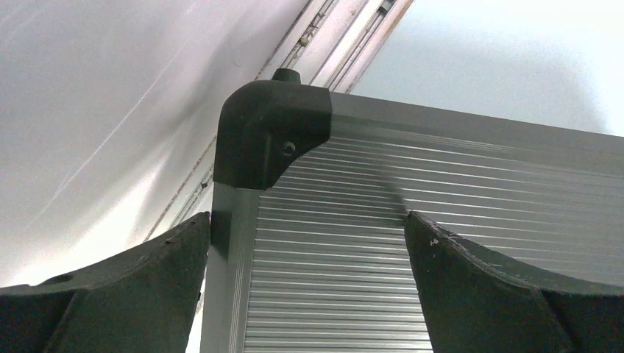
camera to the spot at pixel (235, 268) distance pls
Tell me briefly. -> 13.6 cm, roughly.
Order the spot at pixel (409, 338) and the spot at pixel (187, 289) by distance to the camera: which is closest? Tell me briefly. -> It looks like the spot at pixel (187, 289) is nearer.
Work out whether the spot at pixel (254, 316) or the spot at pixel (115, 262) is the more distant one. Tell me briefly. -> My answer is the spot at pixel (254, 316).
